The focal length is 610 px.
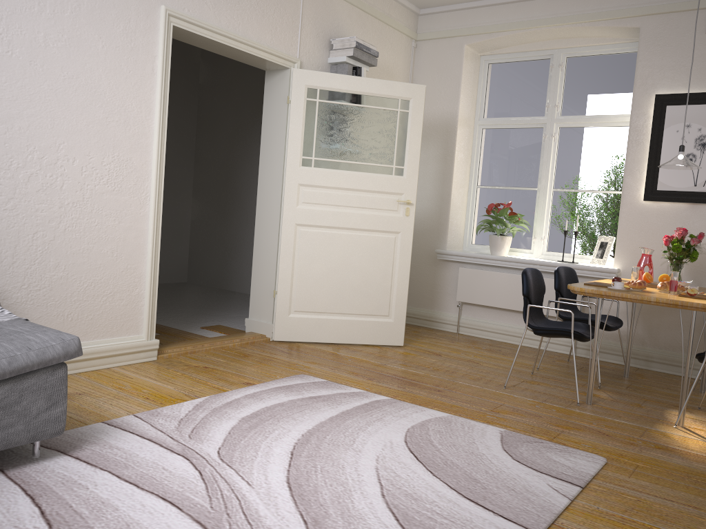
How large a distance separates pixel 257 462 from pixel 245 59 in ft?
10.6

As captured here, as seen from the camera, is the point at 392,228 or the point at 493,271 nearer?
the point at 392,228

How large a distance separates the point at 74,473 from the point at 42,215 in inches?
65.6

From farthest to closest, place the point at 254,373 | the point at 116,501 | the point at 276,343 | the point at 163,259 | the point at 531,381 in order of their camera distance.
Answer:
the point at 163,259
the point at 276,343
the point at 531,381
the point at 254,373
the point at 116,501

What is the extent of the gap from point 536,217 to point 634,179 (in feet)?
3.57

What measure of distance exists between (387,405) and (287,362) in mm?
1094

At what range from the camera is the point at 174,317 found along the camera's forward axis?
568cm

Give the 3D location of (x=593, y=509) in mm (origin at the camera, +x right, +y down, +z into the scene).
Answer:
(838, 948, 2369)

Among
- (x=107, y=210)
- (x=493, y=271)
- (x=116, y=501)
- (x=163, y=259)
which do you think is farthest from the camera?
(x=163, y=259)

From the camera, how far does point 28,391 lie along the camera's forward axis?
7.41ft

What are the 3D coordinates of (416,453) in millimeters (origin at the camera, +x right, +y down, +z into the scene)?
(178, 853, 2764)

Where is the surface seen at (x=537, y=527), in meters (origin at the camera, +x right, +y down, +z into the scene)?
(0.57, 0.93, 2.17)

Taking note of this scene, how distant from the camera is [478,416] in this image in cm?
342

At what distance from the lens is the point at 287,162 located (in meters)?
4.81

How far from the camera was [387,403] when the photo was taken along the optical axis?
11.5 ft

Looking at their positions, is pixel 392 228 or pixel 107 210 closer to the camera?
pixel 107 210

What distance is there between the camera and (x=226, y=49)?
4.41m

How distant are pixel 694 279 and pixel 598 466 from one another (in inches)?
106

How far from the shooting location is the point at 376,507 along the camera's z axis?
2.21m

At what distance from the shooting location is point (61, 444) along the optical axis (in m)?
2.54

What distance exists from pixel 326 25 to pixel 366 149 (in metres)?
1.13

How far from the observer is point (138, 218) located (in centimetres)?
385
